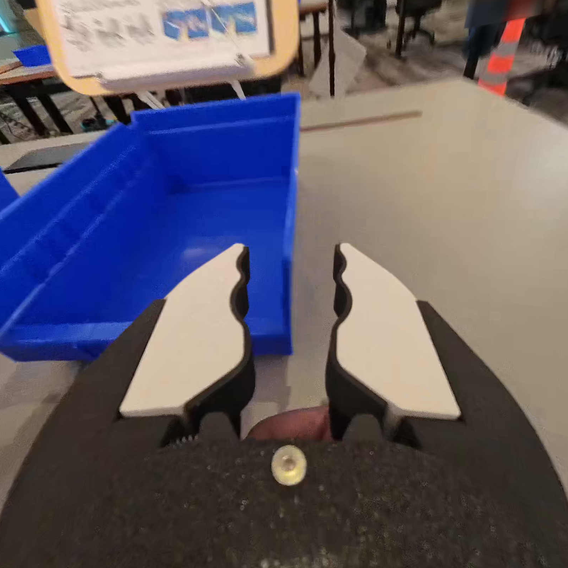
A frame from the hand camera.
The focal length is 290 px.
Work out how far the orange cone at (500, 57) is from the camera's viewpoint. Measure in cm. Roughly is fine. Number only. 125
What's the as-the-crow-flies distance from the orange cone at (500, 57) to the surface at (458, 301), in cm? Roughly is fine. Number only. 173
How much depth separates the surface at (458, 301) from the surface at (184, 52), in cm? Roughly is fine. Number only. 14
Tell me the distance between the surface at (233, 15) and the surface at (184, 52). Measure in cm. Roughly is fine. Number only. 8
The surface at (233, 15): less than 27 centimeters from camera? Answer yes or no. No
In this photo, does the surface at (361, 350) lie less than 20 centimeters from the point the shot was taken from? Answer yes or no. Yes
